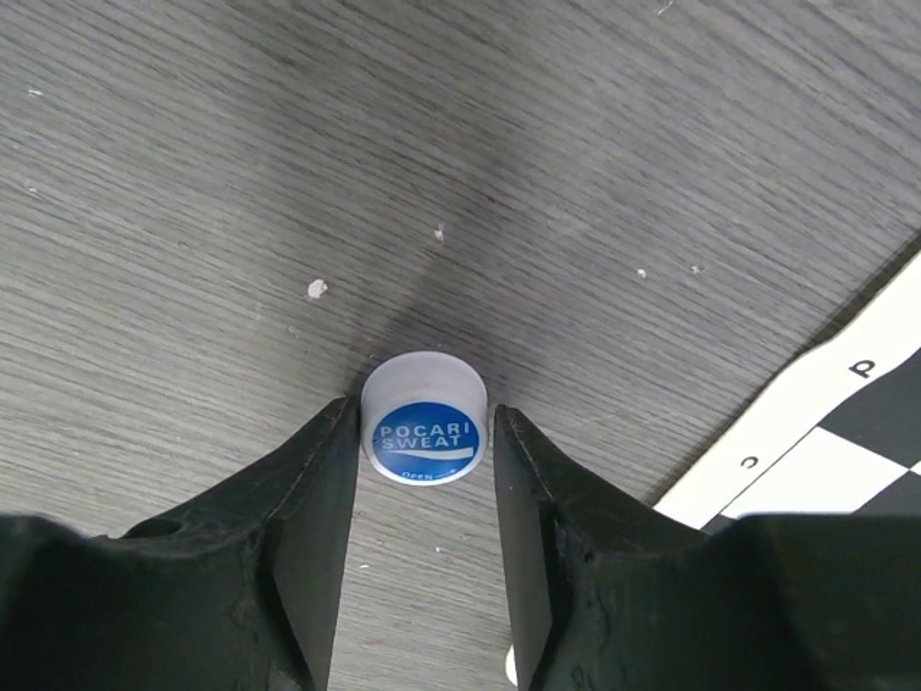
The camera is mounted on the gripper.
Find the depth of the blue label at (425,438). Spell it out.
Five inches.
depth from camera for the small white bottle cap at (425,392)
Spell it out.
Five inches.
